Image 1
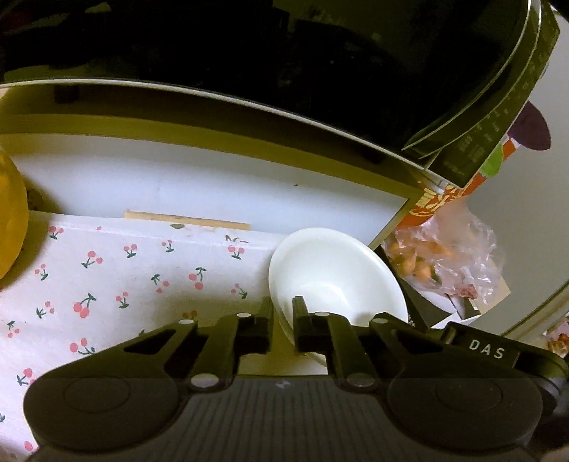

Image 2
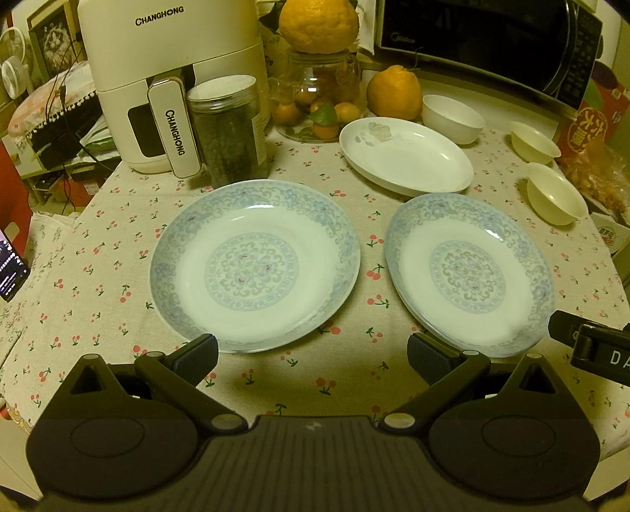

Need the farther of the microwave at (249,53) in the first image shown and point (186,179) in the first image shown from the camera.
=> point (186,179) in the first image shown
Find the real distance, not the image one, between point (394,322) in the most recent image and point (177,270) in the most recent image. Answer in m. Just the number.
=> 0.192
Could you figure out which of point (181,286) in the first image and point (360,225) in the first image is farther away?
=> point (360,225) in the first image
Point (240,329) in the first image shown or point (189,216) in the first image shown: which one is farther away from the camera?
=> point (189,216) in the first image shown
